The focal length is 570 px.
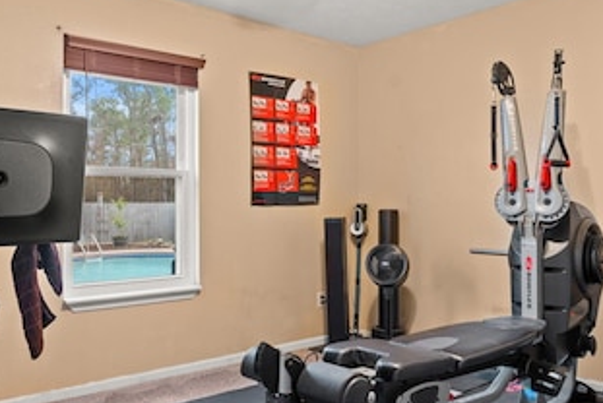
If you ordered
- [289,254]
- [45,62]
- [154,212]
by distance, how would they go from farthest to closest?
[289,254], [154,212], [45,62]

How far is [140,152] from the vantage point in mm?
3650

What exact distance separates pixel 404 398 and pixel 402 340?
0.34 meters

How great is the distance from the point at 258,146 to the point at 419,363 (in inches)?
99.2

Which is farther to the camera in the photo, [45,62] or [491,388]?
[45,62]

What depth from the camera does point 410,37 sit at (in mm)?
4646

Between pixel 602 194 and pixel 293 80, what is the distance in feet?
7.33

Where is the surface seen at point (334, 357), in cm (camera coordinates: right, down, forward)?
(10, 54, 201)

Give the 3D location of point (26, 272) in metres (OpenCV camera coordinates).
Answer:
(-1.16, 0.30, 2.27)

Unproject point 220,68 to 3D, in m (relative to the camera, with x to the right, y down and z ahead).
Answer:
(-0.60, -0.95, 4.00)

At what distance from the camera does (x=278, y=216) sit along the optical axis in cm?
437

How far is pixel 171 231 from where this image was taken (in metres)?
3.84

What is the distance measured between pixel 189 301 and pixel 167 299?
0.58 feet

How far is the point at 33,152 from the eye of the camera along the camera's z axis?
1.46 m

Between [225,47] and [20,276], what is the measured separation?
2358 mm

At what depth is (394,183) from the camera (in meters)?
4.73

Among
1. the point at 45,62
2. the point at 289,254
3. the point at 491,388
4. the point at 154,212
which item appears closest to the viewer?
the point at 491,388

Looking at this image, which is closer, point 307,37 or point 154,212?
point 154,212

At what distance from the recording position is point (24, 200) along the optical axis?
1.45 metres

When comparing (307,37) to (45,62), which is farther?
(307,37)

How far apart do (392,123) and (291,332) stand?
1.87 meters

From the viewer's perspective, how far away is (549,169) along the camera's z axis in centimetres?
304

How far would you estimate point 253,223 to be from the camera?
4199 mm
